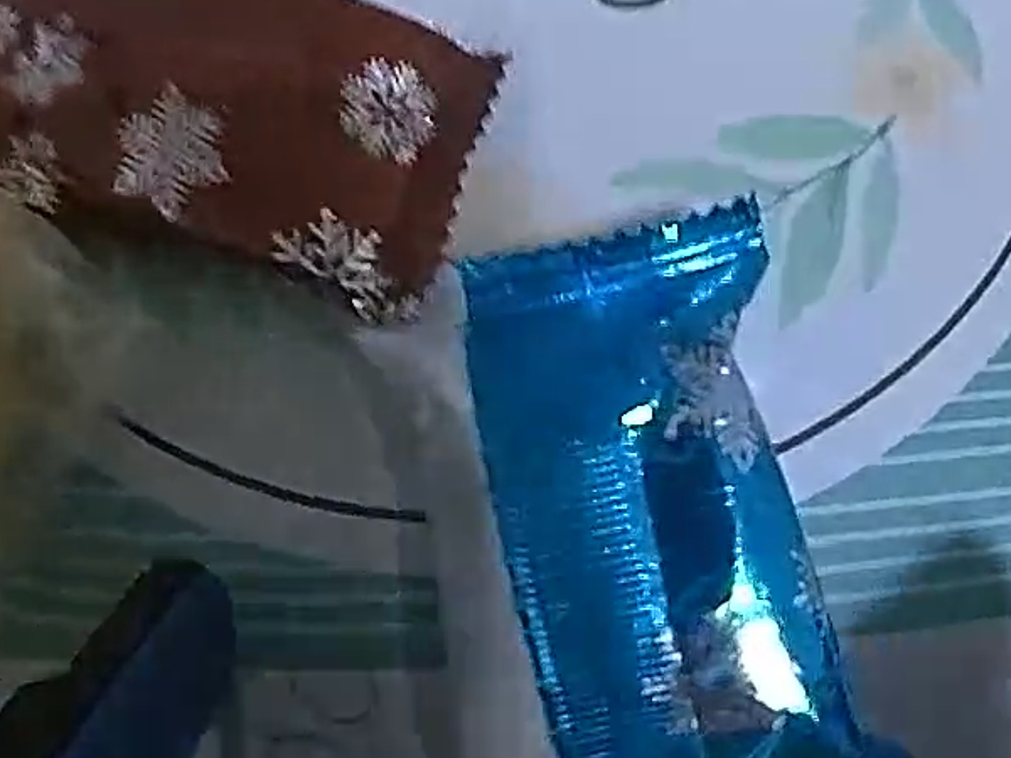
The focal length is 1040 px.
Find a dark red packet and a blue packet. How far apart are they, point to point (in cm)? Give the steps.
Dark red packet: pixel (295, 128), depth ≈ 11.9 cm
Blue packet: pixel (688, 661), depth ≈ 9.9 cm
Gap in the image plane ≈ 7.3 cm
Depth gap = 11.9 − 9.9 = 2.0 cm
Distance = √(gap in the image plane² + depth gap²) = √(7.3² + 2.0²) = 7.6 cm
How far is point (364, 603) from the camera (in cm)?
11.7
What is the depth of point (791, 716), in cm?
10.0
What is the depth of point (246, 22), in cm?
12.2
